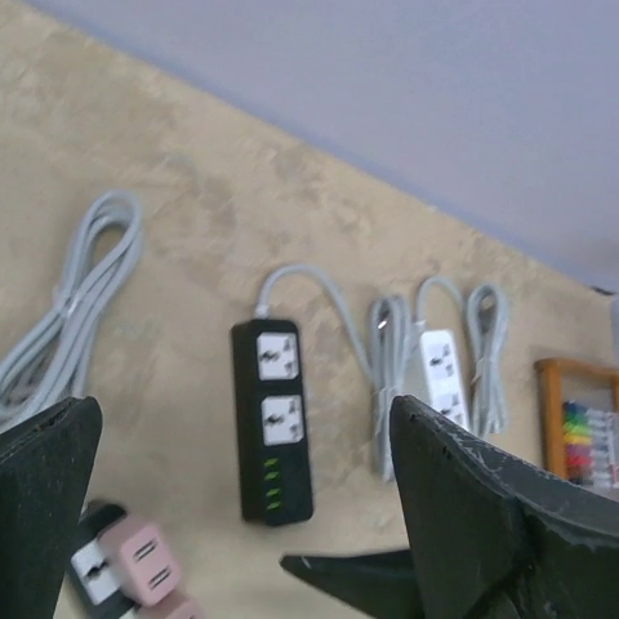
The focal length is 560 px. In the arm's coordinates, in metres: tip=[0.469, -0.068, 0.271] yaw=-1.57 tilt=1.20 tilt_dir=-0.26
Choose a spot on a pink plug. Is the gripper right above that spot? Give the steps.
Pink plug: at (132, 544)
Going straight down, the gripper lands at: (36, 448)
Error right in the image: about 0.040 m
Error up in the image: about -0.054 m
Image right, in the arm's axes = (cos(yaw), sin(yaw)) = (cos(-1.57), sin(-1.57)) = (0.001, -1.000)
Image up, in the arm's axes = (-sin(yaw), cos(yaw)) = (1.000, 0.001)
Move = error right * image right + error up * image up = 0.040 * (0.001, -1.000) + (-0.054) * (1.000, 0.001) = (-0.054, -0.040) m
Goal = tip + move = (0.469, -0.068) + (-0.054, -0.040) = (0.415, -0.108) m
Distance to move = sqrt((-0.054)^2 + (-0.040)^2) = 0.067 m
Lined up (within 0.02 m)? 0.067 >= 0.02, so no
